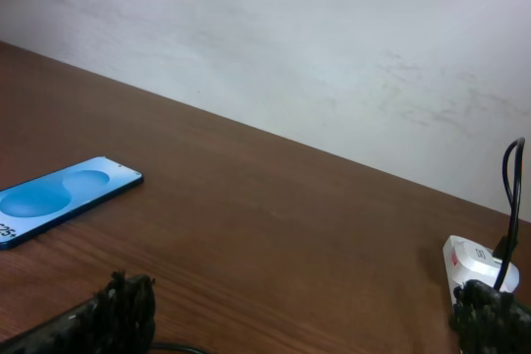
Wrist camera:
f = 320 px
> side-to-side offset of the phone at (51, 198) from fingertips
27cm to the left
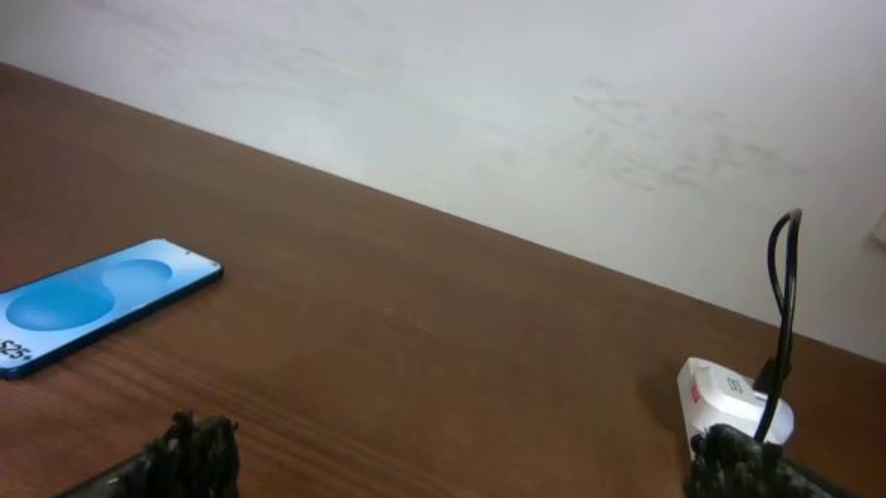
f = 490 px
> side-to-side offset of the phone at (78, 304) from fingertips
27cm to the left
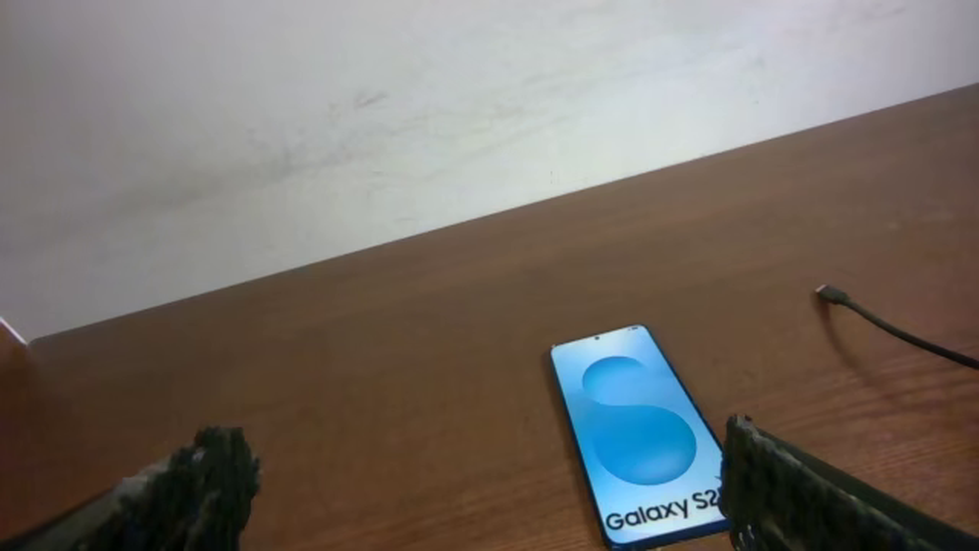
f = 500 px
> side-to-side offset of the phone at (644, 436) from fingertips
9cm to the right
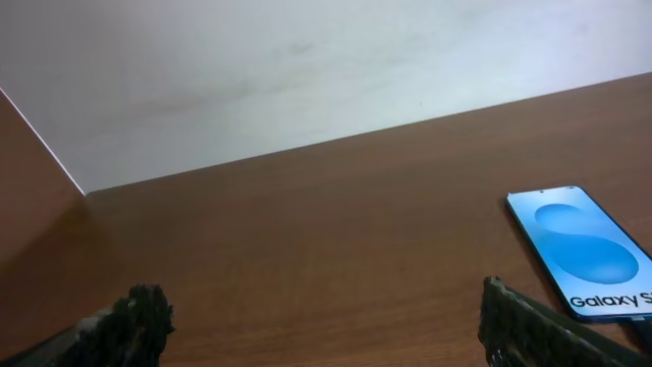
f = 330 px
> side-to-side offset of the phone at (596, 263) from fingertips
22cm to the right
